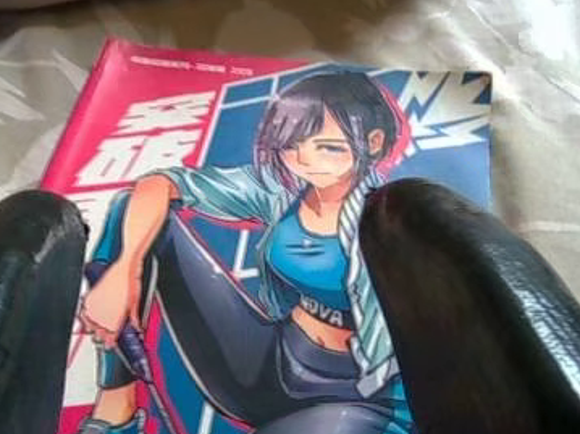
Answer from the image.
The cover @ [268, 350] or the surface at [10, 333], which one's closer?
The surface at [10, 333]
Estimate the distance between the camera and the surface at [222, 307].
About 7.3 inches
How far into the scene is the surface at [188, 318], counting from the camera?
About 7.2 inches
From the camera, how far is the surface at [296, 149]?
About 8.8 inches
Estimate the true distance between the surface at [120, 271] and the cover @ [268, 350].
About 2.0 inches
